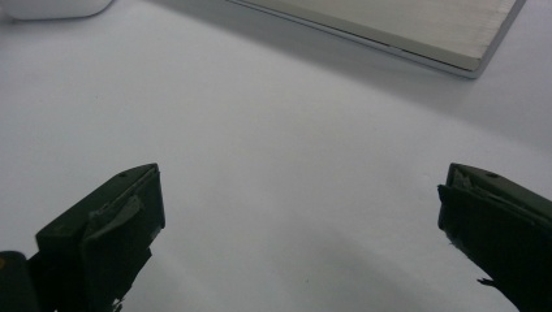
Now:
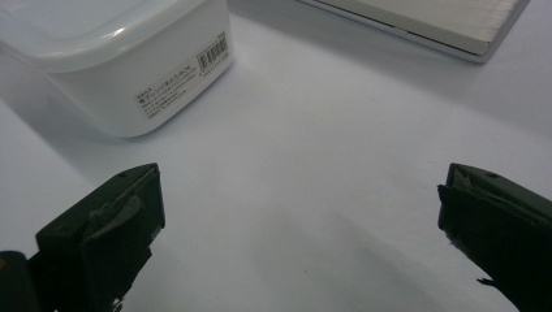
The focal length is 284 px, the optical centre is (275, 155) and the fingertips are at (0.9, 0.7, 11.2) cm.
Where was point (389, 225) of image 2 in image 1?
[387, 235]
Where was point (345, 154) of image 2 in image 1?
[345, 165]
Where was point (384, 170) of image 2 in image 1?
[382, 182]
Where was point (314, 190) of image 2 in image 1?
[317, 200]
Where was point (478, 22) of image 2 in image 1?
[468, 40]
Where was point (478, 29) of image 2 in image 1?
[469, 46]
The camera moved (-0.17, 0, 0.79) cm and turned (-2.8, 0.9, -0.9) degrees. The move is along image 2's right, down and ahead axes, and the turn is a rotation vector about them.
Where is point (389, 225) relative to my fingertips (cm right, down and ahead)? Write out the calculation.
In image 1: (387, 235)
Lens distortion: small
Without the rotation = (387, 235) rotated by (2.8, -0.9, 0.9) degrees = (379, 221)
Parallax in x = 379 - 389 = -10 px
Pixels from centre = 379 - 275 = 104 px
Depth = (focal length * move right - pixels from centre * move ahead) / parallax = (284 * (-0.17) - 104 * 0.79) / (-10) = (-48.28 - 82.16) / (-10) = -130.44 / (-10) = 13.0 cm
Right of the camera = (x - centre x) * depth / focal length = (389 - 275) * 13.0 / 284 = 5.2 cm
Down from the camera = (y - centre y) * depth / focal length = (225 - 155) * 13.0 / 284 = 3.2 cm
From the fingertips = (right, down, depth) - fingertips = (5.2, 3.2, 13.0) - (0.9, 0.7, 11.2) = (4.3, 2.5, 1.8) cm
Would the fingertips close on that exact spot? no
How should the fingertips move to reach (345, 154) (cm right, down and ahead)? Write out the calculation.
In image 1: (345, 165)
Lens distortion: small
Without the rotation = (345, 165) rotated by (2.8, -0.9, 0.9) degrees = (340, 152)
Parallax in x = 340 - 345 = -5 px, too small to triangulate
Estimated depth ~ 15.5 cm
Right of the camera = (x - centre x) * depth / focal length = (345 - 275) * 15.5 / 284 = 3.8 cm
Down from the camera = (y - centre y) * depth / focal length = (154 - 155) * 15.5 / 284 = -0.1 cm
From the fingertips = (right, down, depth) - fingertips = (3.8, -0.1, 15.5) - (0.9, 0.7, 11.2) = (2.9, -0.8, 4.3) cm
Would the fingertips close on that exact spot? no
